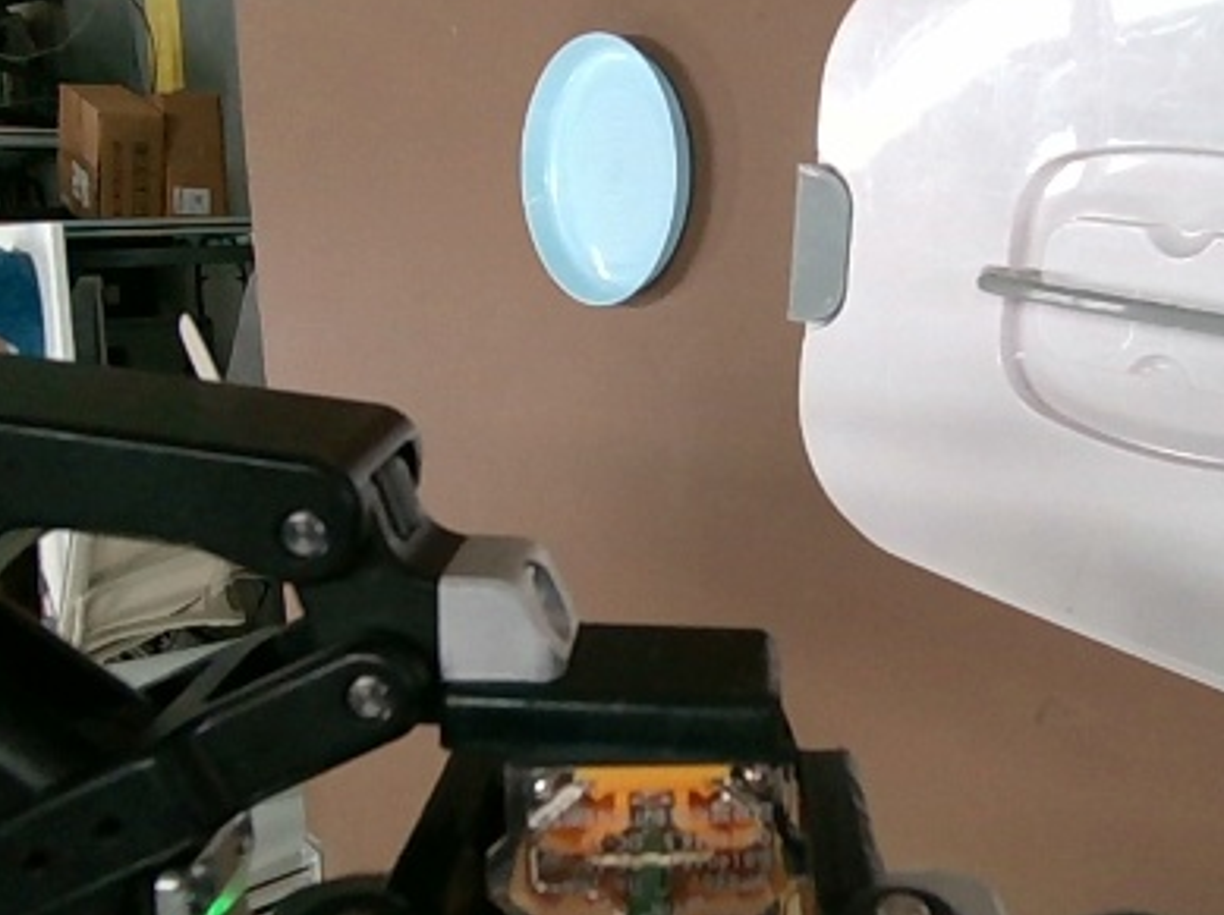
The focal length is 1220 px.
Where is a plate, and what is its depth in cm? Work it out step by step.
Location: (608, 130)
Edge pixels: (607, 36), (607, 303)
Span in pixels = 303 - 36 = 267 px
True span ≈ 17.7 cm
Distance = focal length × true span / span in pixels = 1220 × 17.7 / 267 = 80.9 cm
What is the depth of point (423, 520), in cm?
14.8
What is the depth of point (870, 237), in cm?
47.2
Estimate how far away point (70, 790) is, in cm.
13.4
